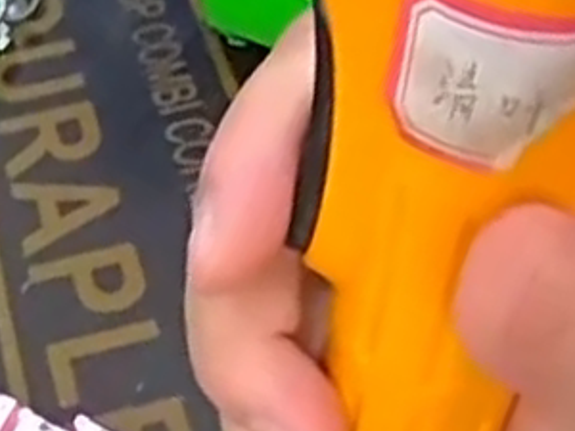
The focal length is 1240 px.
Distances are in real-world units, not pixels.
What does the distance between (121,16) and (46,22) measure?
3.0 centimetres

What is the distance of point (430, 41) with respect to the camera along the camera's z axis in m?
0.155

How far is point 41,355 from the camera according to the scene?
384 millimetres

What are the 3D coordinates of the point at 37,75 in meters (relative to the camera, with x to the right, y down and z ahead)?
(-0.095, -0.053, 0.463)

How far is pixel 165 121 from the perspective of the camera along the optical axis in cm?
44.9

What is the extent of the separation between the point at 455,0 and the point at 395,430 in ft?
0.263

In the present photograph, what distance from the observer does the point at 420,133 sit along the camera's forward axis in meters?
0.163

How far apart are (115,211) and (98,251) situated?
1.9cm

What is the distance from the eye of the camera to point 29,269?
0.405m

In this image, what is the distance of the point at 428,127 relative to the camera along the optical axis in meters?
0.162

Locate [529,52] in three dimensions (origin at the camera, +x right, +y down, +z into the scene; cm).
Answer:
(2.8, -1.9, 15.0)

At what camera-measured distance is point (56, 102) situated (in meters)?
0.454

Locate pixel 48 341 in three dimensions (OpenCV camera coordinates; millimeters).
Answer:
(-76, 40, 387)

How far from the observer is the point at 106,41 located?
0.476 metres

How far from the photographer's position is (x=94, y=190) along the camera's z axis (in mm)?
424

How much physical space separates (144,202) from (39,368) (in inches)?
2.94
